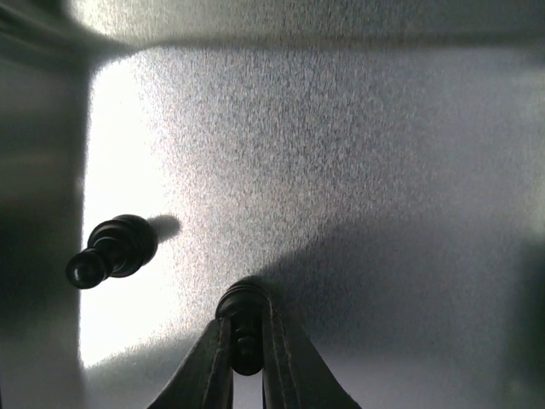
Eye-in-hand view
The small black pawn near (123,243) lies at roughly 9 centimeters from the camera.
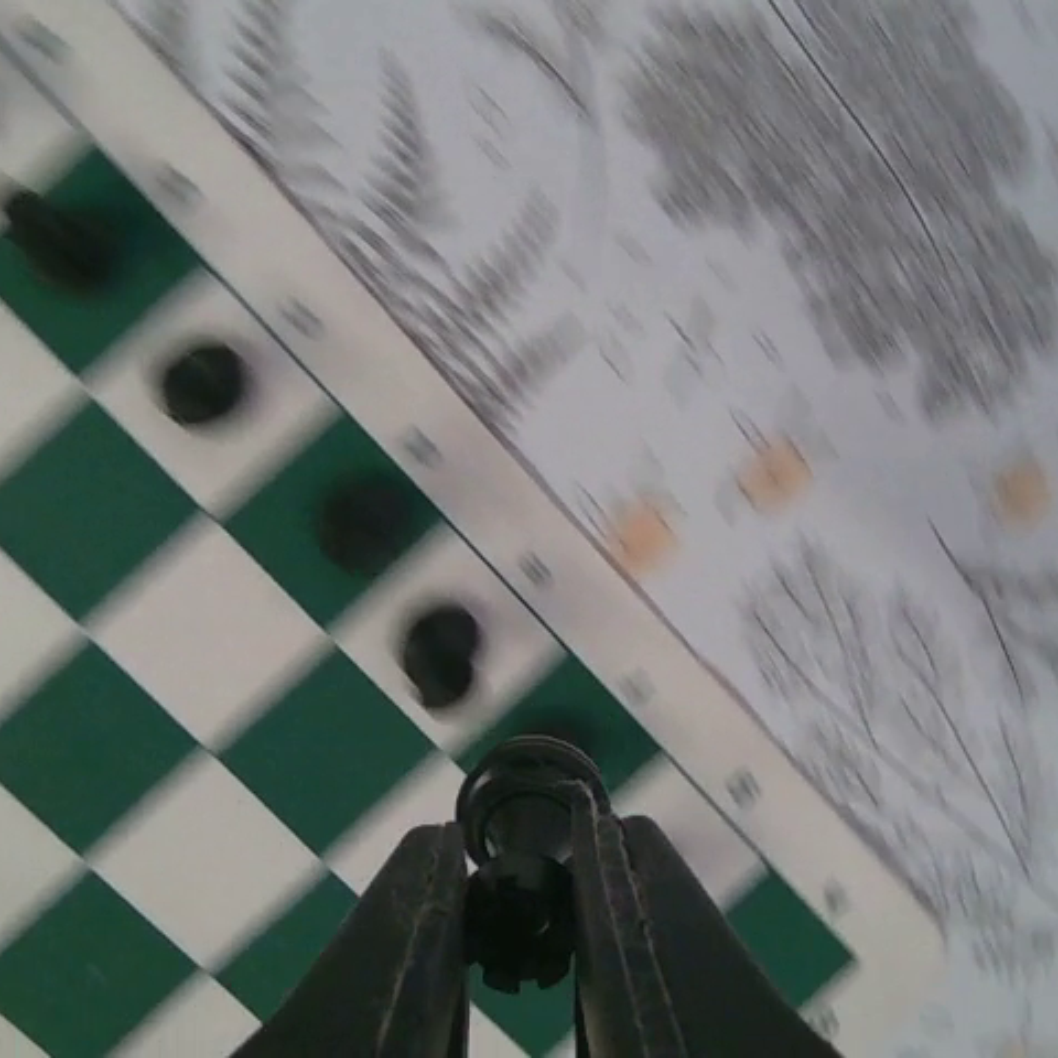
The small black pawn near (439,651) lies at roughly 21 centimeters from the camera.
